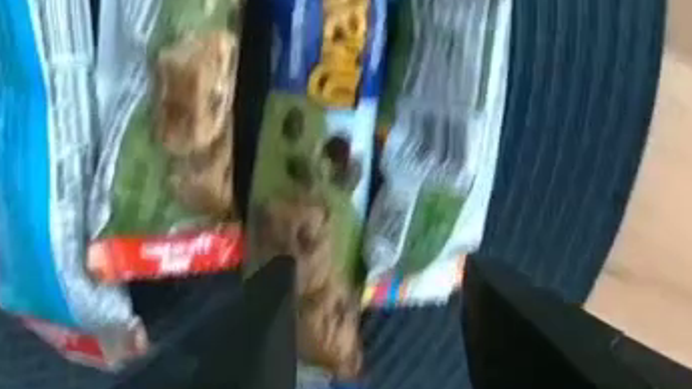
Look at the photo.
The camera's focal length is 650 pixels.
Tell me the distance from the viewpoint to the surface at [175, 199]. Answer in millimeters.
About 164 mm from the camera.
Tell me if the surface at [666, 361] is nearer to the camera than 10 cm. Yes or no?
yes
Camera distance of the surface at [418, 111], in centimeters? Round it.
It's roughly 16 cm from the lens.
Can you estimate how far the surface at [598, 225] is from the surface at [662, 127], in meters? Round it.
Around 0.03 m.
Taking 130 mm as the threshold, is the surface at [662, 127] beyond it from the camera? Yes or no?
yes
